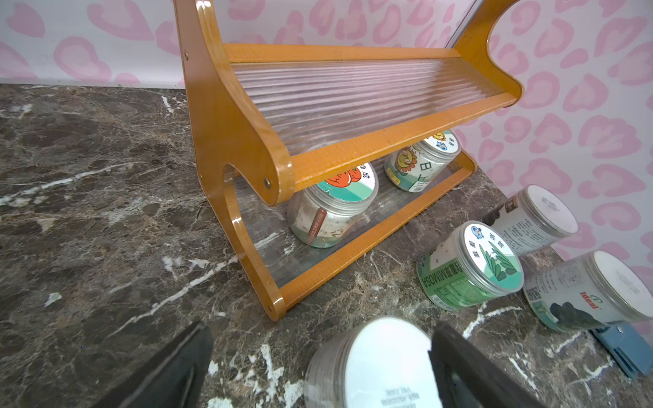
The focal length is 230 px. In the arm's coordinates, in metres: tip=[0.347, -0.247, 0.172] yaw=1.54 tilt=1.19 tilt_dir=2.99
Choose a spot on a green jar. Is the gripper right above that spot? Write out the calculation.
Green jar: at (458, 278)
Going straight down, the gripper lands at: (268, 374)
Offset right in the image ≈ 0.201 m
Offset up in the image ≈ 0.086 m
Image right, in the arm's axes = (cos(yaw), sin(yaw)) = (cos(1.54), sin(1.54)) = (0.031, 1.000)
Image up, in the arm's axes = (-sin(yaw), cos(yaw)) = (-1.000, 0.031)
Move = offset right * image right + offset up * image up = 0.201 * (0.031, 1.000) + 0.086 * (-1.000, 0.031) = (-0.080, 0.204) m
New position = tip + move = (0.347, -0.247) + (-0.080, 0.204) = (0.267, -0.043) m
Distance to move = sqrt((-0.080)^2 + 0.204^2) = 0.219 m
Lined up (within 0.02 m)? 0.219 >= 0.02, so no
